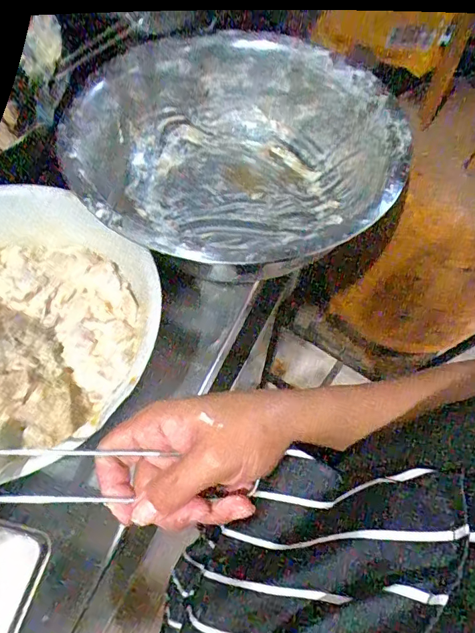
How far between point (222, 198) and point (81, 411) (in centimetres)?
31.0

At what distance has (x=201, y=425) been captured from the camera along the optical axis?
0.841 feet

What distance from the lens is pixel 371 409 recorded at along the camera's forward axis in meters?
0.302

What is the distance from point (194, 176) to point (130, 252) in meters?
0.223

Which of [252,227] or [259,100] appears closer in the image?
[252,227]

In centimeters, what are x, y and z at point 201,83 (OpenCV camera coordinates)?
(-4.7, -30.3, 59.6)

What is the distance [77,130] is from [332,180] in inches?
12.01

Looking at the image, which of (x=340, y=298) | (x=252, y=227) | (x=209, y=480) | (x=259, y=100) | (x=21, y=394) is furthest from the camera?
(x=259, y=100)

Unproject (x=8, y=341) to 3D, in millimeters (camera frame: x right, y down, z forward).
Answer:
(-210, 23, 419)

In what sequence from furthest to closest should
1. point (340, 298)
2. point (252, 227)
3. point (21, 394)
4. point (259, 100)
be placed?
1. point (259, 100)
2. point (252, 227)
3. point (340, 298)
4. point (21, 394)

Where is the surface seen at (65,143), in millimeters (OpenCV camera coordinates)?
(-165, -166, 440)

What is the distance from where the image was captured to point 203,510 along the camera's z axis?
0.832 feet

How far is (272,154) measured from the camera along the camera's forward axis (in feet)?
2.011

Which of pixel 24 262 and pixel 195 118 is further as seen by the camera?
pixel 195 118

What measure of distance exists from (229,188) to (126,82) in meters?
0.170

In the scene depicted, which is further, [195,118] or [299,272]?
[195,118]

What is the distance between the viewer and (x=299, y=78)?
1.917ft

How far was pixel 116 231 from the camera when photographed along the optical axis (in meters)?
0.398

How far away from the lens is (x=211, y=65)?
0.584 meters

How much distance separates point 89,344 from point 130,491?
0.167 m

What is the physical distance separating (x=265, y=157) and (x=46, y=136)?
0.951ft

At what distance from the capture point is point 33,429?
0.395 meters

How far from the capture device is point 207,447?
247mm
